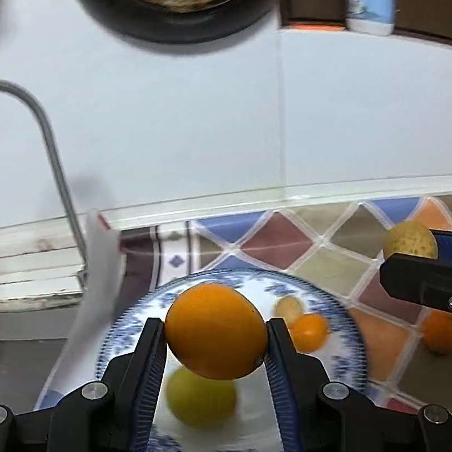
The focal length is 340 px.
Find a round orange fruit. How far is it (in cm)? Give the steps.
Pixel: (216, 333)
Opposite edges: (178, 295), (253, 370)
Span in pixels = sqrt((253 - 178)**2 + (370 - 295)**2) = 106 px
Real span ~ 3.5 cm
Distance from the camera = focal length * real span / span in pixels = 340 * 3.5 / 106 = 11.2 cm
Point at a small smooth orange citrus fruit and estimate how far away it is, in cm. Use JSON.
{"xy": [309, 333], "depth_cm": 25.8}
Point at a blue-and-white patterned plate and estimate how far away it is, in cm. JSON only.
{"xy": [244, 451], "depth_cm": 19.4}
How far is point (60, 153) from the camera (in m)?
0.353
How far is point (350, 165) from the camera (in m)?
0.397
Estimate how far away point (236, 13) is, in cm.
27.3
